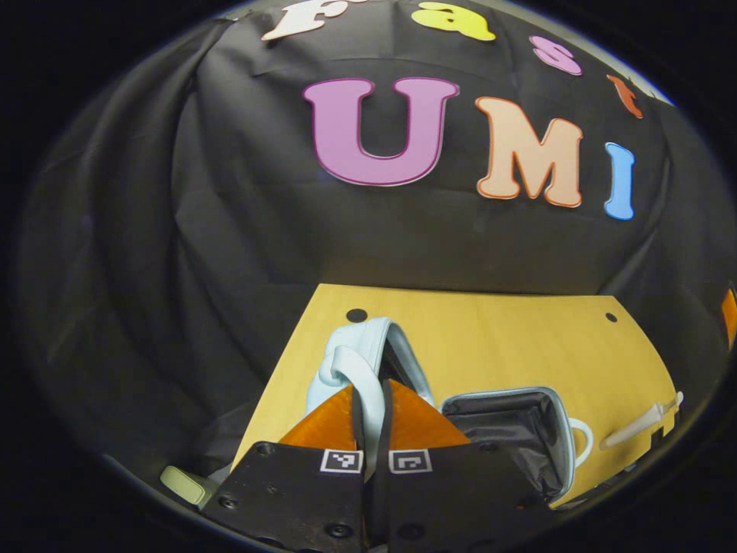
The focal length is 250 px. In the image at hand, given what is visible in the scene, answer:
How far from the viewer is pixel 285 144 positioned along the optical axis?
45.7 centimetres

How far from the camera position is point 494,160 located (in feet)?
1.444

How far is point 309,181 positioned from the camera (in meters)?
0.517

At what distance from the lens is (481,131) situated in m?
0.402

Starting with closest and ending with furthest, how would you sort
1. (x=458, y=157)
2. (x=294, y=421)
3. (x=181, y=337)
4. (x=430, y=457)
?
(x=430, y=457)
(x=294, y=421)
(x=458, y=157)
(x=181, y=337)

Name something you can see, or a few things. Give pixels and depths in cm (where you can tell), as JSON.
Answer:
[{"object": "cream skin care tube", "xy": [636, 427]}, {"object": "wooden table", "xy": [501, 337], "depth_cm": 51.5}]

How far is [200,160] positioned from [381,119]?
1.519 ft

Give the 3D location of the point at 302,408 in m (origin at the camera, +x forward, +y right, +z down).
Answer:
(0.366, -0.119, 0.265)

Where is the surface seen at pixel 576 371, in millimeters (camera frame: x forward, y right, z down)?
(380, 487, 251)

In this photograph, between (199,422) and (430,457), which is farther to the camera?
(199,422)

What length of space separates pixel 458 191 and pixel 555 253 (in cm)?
37.2

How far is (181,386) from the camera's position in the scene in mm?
554

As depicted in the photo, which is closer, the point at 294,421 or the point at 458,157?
the point at 294,421

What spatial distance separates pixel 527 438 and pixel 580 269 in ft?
2.072

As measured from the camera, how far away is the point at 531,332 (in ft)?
1.695

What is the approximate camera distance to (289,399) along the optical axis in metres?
0.384

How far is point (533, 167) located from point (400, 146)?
0.327 meters

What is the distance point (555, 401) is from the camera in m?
0.264
